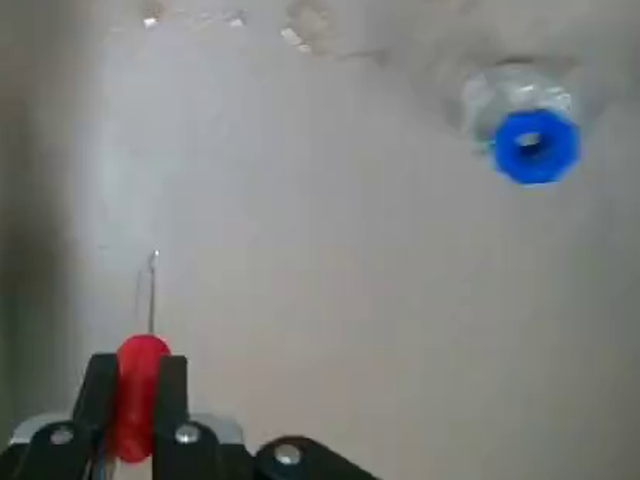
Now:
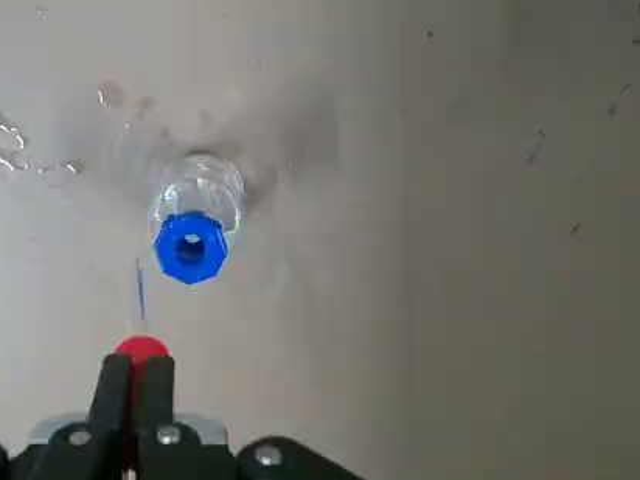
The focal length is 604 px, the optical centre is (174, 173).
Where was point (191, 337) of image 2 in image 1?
[456, 255]
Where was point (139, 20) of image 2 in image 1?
out of view
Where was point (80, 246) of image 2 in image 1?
[360, 140]
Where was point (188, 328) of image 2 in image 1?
[455, 245]
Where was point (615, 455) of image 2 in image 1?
out of view
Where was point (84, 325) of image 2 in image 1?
[345, 220]
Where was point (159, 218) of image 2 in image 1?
[474, 119]
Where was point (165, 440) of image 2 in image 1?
on the gripper
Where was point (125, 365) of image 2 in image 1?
on the gripper
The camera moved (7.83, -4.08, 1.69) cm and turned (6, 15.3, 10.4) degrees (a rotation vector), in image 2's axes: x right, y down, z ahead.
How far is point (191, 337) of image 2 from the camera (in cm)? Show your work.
In image 1: (456, 255)
Lens distortion: small
Without the rotation = (456, 255) rotated by (-6, -15.3, -10.4) degrees = (296, 276)
Shift in x = 296 - 191 = 105 px
Pixels from centre = 296 - 174 = 122 px
Depth = (focal length × move right - pixels from centre × move ahead) / shift = (604 × 7.83 - 122 × 1.69) / 105 = (4729.32 - 206.18) / 105 = 4523.14 / 105 = 43.1 cm
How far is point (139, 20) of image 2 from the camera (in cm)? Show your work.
In image 1: out of view, so can't triangulate
Depth ≈ 37.6 cm
